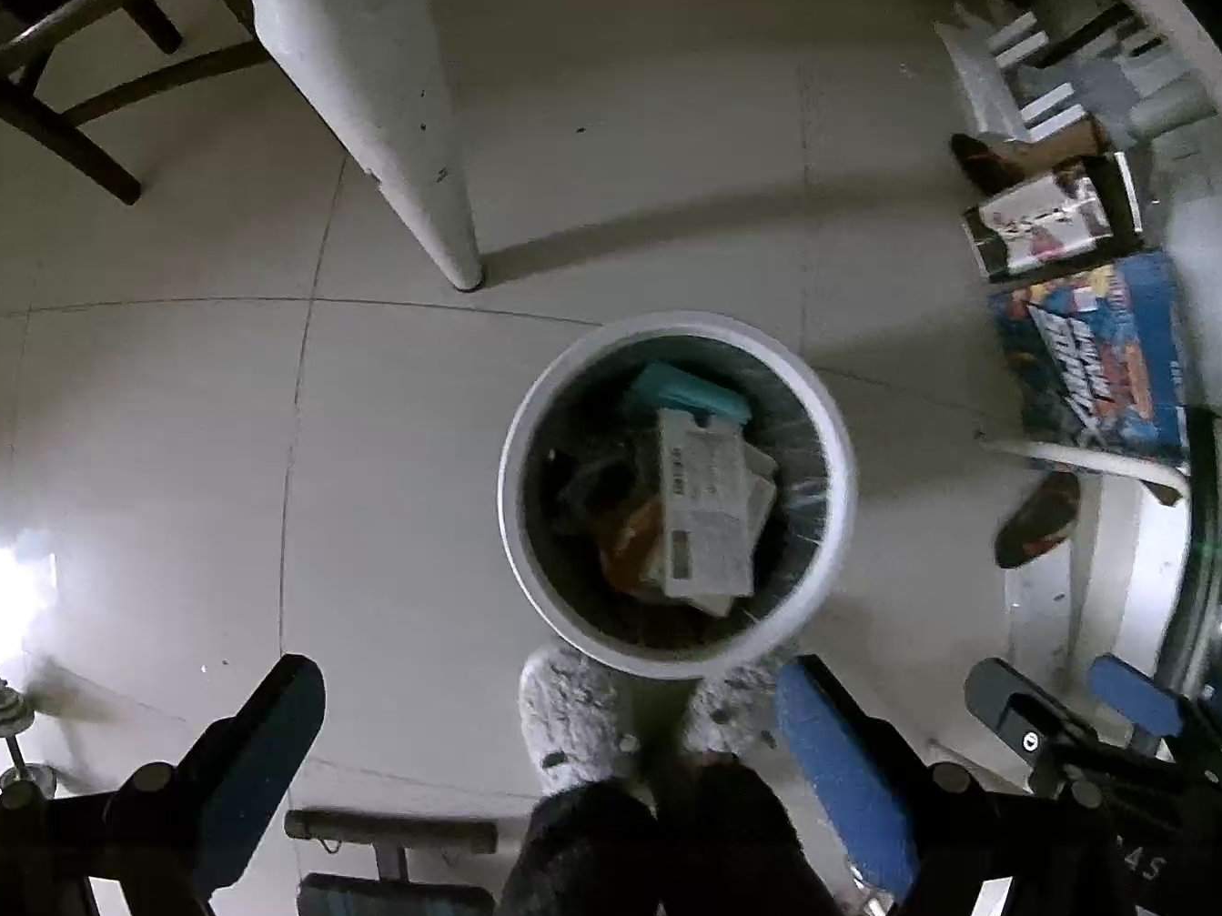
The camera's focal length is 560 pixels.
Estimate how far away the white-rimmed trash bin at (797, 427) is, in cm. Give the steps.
Actual size ≈ 25.2 cm
Edge pixels: (676, 313), (676, 677)
Apparent size = 677 − 313 = 364 px
Depth = focal length × actual size ÷ apparent size = 560 × 25.2 ÷ 364 = 38.8 cm
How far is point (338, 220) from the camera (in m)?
0.607
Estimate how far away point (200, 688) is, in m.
0.649
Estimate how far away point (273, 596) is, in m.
0.639
